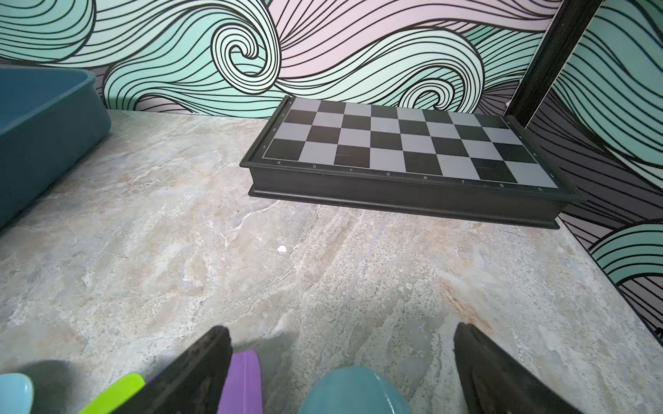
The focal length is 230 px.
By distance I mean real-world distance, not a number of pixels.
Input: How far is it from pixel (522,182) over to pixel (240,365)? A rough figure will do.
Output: 30 cm.
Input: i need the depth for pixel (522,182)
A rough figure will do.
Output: 25 cm.
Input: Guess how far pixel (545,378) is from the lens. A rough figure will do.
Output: 16 cm.
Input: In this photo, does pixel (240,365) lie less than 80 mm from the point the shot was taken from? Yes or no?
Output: No.
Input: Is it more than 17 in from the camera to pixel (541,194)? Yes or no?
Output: No.
